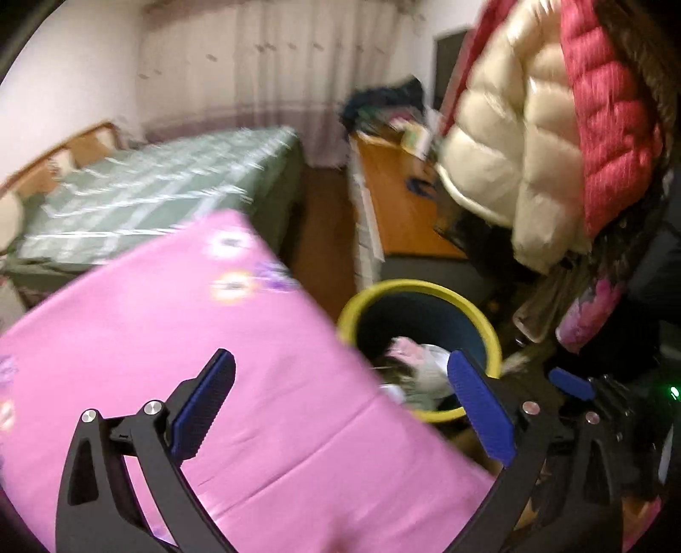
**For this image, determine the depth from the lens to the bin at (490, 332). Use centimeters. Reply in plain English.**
It's roughly 34.3 centimetres from the lens.

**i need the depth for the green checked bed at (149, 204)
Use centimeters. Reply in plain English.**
About 86.7 centimetres.

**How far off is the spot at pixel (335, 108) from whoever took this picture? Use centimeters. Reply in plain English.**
Maybe 233.1 centimetres.

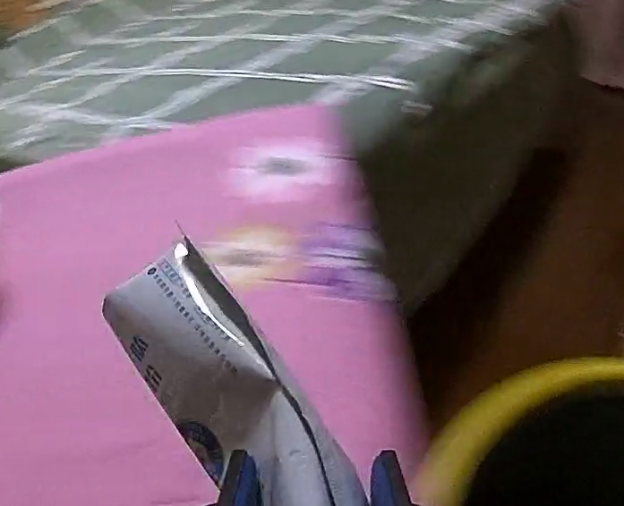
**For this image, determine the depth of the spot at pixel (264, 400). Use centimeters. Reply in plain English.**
It's roughly 12.0 centimetres from the lens.

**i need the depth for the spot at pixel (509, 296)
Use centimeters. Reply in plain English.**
About 138.8 centimetres.

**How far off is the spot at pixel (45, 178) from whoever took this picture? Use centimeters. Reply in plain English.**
Maybe 42.0 centimetres.

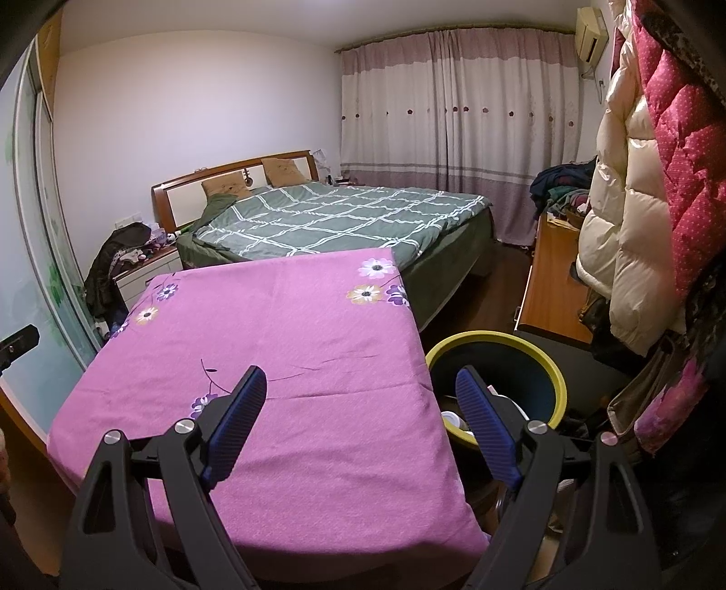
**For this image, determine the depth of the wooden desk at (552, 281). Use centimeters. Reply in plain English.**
It's roughly 84.1 centimetres from the lens.

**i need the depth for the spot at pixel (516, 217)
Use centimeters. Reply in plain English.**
About 248.8 centimetres.

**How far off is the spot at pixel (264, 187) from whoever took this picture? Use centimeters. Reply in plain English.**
Maybe 253.2 centimetres.

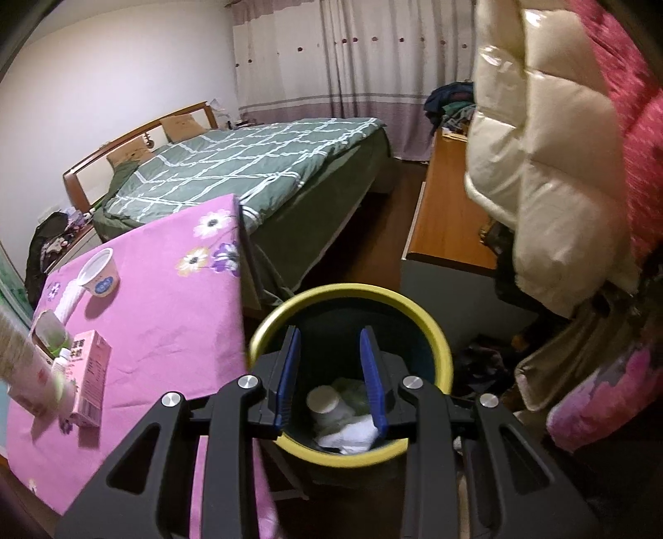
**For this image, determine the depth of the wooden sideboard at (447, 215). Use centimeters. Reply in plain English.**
It's roughly 68.1 centimetres from the lens.

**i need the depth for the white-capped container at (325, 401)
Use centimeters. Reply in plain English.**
About 37.5 centimetres.

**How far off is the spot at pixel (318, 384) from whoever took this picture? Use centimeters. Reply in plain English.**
Maybe 42.3 centimetres.

